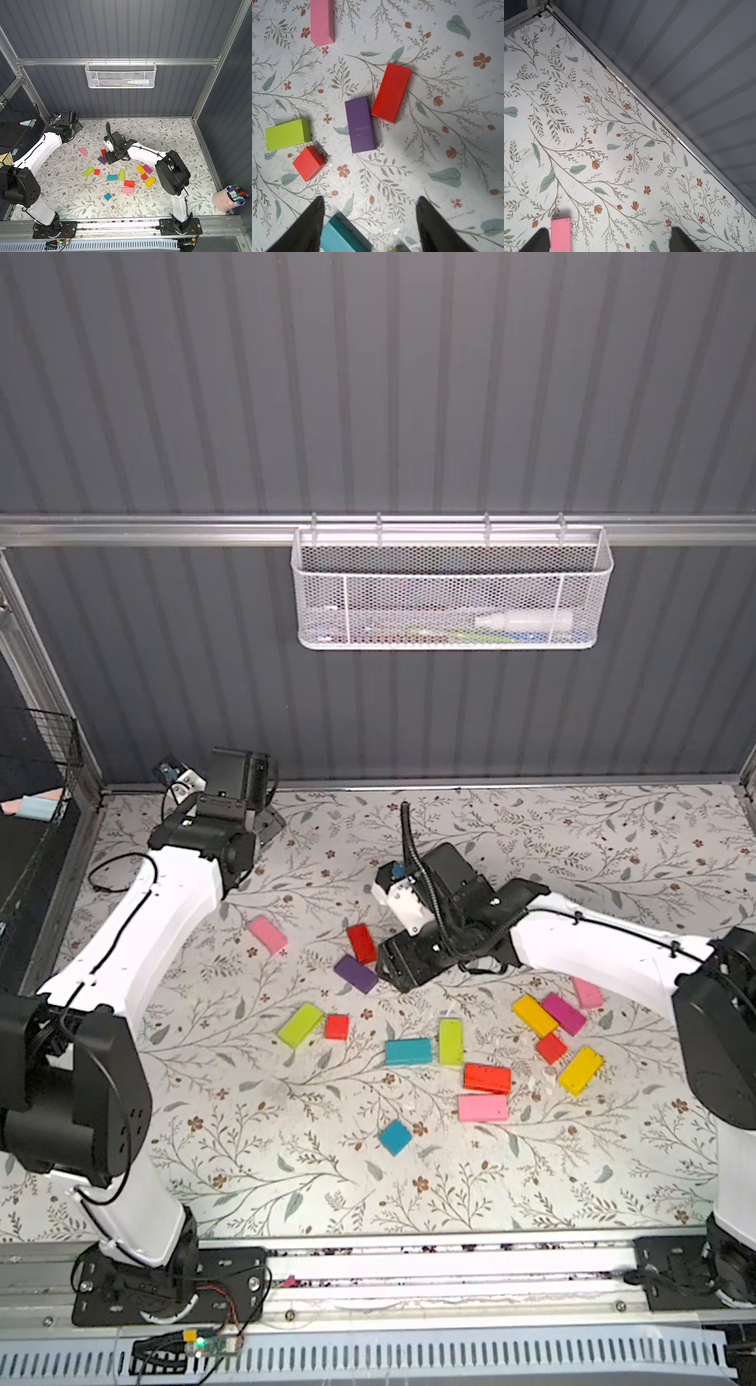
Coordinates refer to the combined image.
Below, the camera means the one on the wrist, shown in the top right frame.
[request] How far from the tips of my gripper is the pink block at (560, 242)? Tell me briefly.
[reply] Right now, the pink block at (560, 242) is 19.0 cm from the gripper tips.
